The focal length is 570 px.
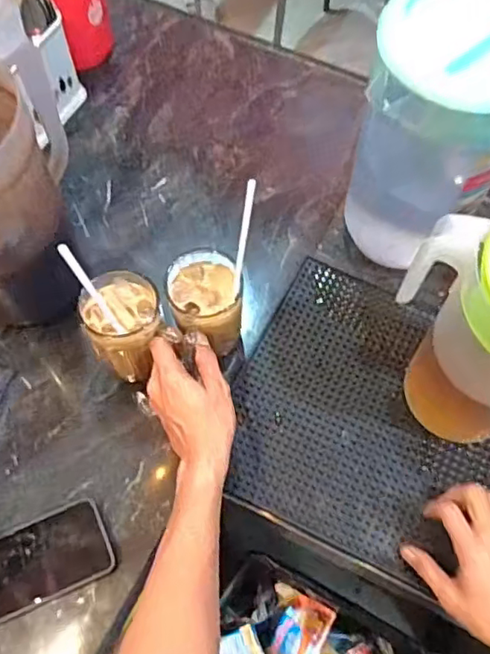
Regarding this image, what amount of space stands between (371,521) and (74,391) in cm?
35.2

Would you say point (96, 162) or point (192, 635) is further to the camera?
point (96, 162)

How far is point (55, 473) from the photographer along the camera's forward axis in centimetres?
58.8

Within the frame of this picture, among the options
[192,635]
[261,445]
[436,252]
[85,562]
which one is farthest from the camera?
[261,445]

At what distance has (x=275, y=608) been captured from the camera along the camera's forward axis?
92.4 centimetres

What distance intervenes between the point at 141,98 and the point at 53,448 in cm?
50.0

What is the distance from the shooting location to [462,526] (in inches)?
19.52

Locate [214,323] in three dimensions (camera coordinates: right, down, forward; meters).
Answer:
(-0.029, -0.001, 0.563)

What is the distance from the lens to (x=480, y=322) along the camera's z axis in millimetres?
433

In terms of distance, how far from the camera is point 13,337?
0.665 m

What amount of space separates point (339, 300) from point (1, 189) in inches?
14.78

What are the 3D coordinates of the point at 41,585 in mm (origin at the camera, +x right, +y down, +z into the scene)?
(-197, 252, 529)

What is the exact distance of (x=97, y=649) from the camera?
515mm

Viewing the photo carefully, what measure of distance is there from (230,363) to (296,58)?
494 mm

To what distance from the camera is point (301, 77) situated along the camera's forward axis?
0.841 m

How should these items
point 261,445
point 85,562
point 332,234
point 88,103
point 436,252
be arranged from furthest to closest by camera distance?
point 88,103 → point 332,234 → point 261,445 → point 85,562 → point 436,252

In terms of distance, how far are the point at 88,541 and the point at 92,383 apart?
0.581 ft

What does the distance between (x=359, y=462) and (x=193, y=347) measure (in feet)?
0.698

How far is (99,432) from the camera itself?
61.6 centimetres

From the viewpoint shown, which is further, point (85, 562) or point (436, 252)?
point (85, 562)

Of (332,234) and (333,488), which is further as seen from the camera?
(332,234)

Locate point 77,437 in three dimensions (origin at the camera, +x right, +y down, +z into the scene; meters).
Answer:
(-0.182, 0.122, 0.610)

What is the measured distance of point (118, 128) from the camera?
80.4cm
